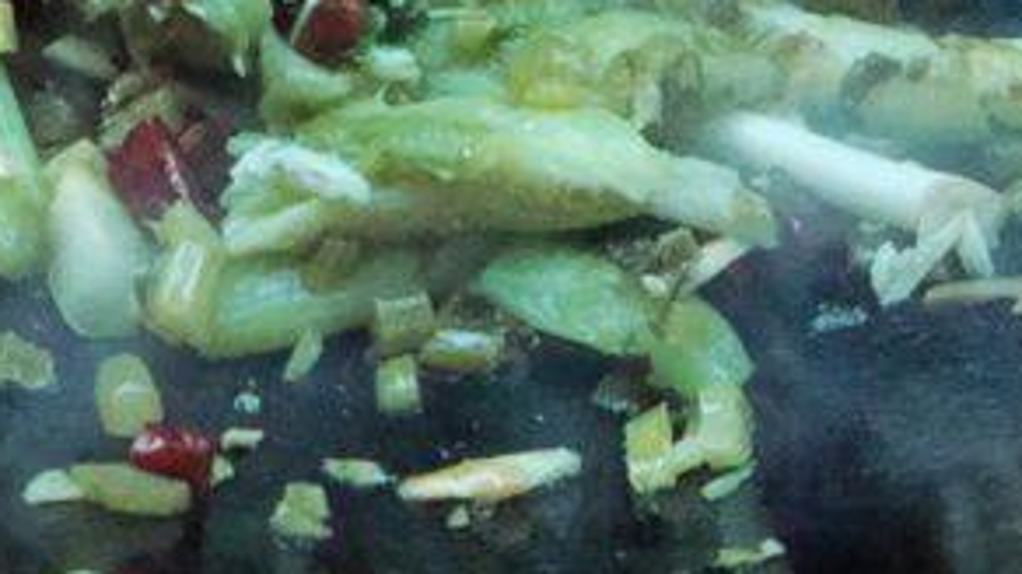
Q: Is the breadth of the green vegetable stalk at pixel (470,176) smaller than 3 cm? Return JSON.
A: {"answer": true}
Q: how long the green vegetable stalk at pixel (470,176) is in centimeters? Roughly is fine. Return JSON.
A: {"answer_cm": 7}
Q: what's the real distance the green vegetable stalk at pixel (470,176) to the white vegetable stalk at pixel (967,78)
Use centimeters. Roughly is fine. Return JSON.
A: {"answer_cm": 7}
